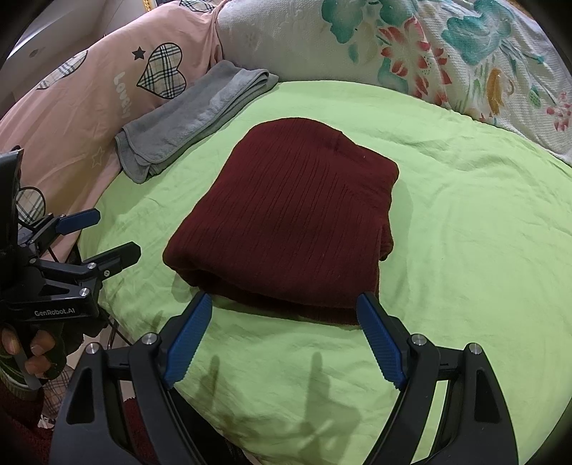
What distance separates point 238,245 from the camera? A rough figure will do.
Approximately 19 centimeters
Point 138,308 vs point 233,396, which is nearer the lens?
Point 233,396
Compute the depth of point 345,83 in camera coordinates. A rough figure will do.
Approximately 46 centimeters
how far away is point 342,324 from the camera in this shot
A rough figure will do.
Approximately 19 centimeters
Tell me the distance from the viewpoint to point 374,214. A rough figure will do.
Approximately 20 centimeters
